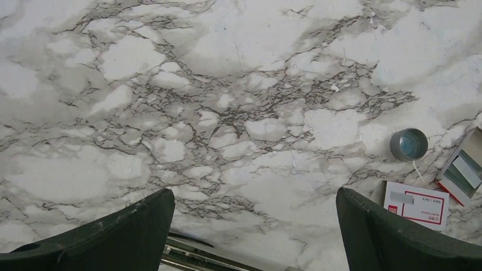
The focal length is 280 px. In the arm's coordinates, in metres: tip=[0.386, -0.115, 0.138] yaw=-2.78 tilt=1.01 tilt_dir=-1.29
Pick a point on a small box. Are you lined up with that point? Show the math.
Small box: pixel (419, 204)
Where the gripper would land if lowered vertically: (246, 195)
Offset right in the image ≈ 0.171 m
Offset up in the image ≈ -0.010 m
Image right, in the arm's axes = (cos(yaw), sin(yaw)) = (cos(-2.78), sin(-2.78)) = (-0.935, -0.354)
Image up, in the arm's axes = (-sin(yaw), cos(yaw)) = (0.354, -0.935)
Move = offset right × image right + offset up × image up = 0.171 × (-0.935, -0.354) + (-0.010) × (0.354, -0.935) = (-0.163, -0.051) m
New position = tip + move = (0.386, -0.115) + (-0.163, -0.051) = (0.223, -0.166) m
Length of the move = √((-0.163)² + (-0.051)²) = 0.171 m
Lined up (within 0.02 m)? 0.171 ≥ 0.02, so no
